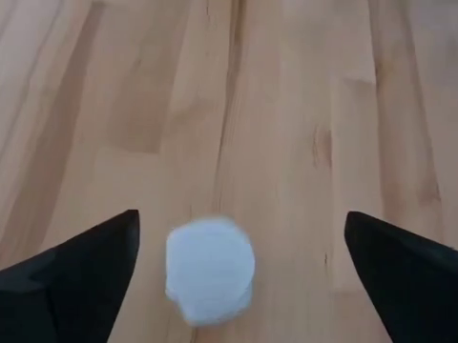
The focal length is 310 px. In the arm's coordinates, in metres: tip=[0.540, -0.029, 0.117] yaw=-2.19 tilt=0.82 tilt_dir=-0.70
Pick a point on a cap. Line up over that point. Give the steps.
Cap: at (211, 284)
Spot straight below the gripper: (238, 248)
Offset right in the image ≈ -0.012 m
Offset up in the image ≈ -0.015 m
Image right, in the arm's axes = (cos(yaw), sin(yaw)) = (cos(-2.19), sin(-2.19)) = (-0.580, -0.814)
Image up, in the arm's axes = (-sin(yaw), cos(yaw)) = (0.814, -0.580)
Move = offset right · image right + offset up · image up = -0.012 · (-0.580, -0.814) + (-0.015) · (0.814, -0.580) = (-0.005, 0.018) m
Goal = tip + move = (0.540, -0.029) + (-0.005, 0.018) = (0.535, -0.011) m
Length of the move = √((-0.005)² + 0.018²) = 0.019 m
Lined up to begin with (within 0.02 m)? 0.019 < 0.02, so yes
